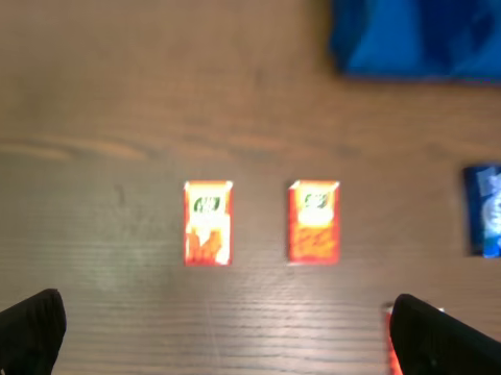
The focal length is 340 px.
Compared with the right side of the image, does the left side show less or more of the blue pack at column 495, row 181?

less

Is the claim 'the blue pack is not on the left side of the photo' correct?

yes

